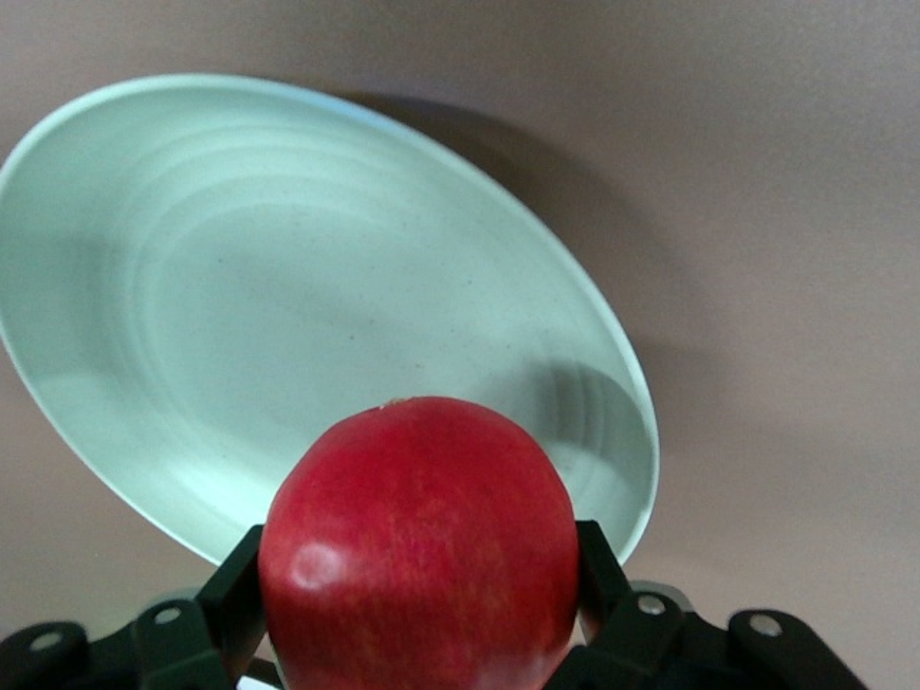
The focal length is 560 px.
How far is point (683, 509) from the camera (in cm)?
19.4
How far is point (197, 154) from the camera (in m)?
0.154
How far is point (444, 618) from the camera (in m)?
0.107
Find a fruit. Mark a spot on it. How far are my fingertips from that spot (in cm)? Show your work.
Where the fingertips would meet: pixel (426, 549), depth ≈ 16.4 cm
Fruit: pixel (426, 541), depth ≈ 11.0 cm
Forward = object depth − fingertip depth = 11.0 − 16.4 = -5.4 cm
Right of the fingertips ≈ 0.3 cm
Down from the fingertips ≈ -2.1 cm
Distance = √(forward² + right² + down²) = √((-5.4)² + 0.3² + (-2.1)²) = 5.8 cm
